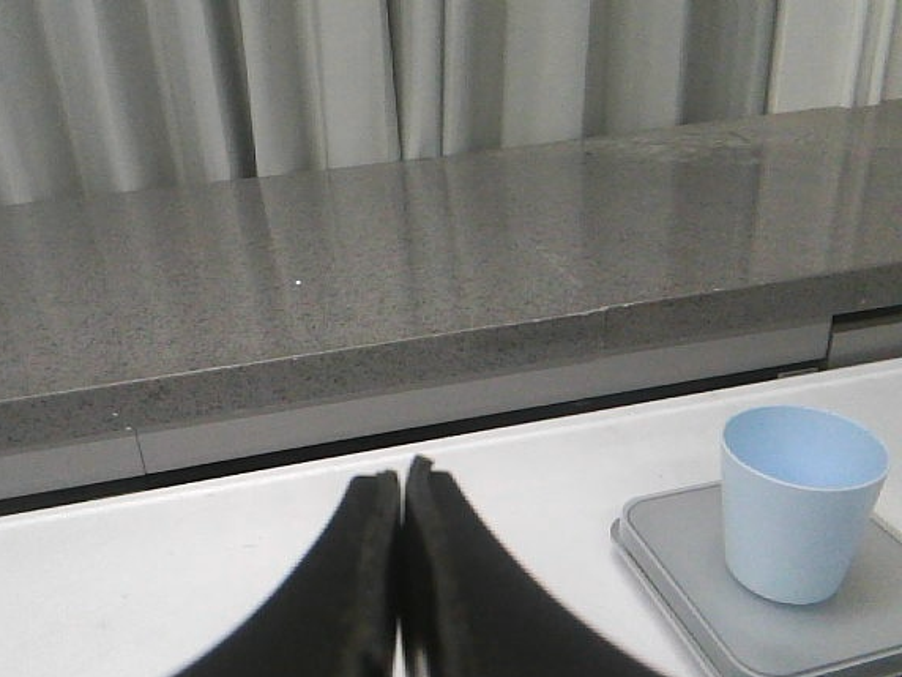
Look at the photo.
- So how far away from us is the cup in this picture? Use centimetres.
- 42.1 cm
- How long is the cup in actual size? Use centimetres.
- 10.1 cm
